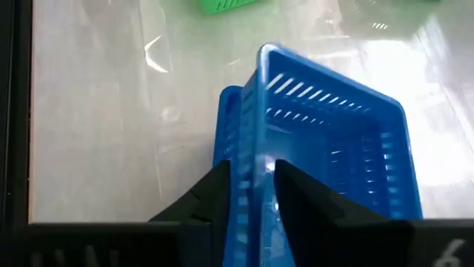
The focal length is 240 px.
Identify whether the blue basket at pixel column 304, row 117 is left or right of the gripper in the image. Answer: right
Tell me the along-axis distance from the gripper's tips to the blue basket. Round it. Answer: ~3 inches
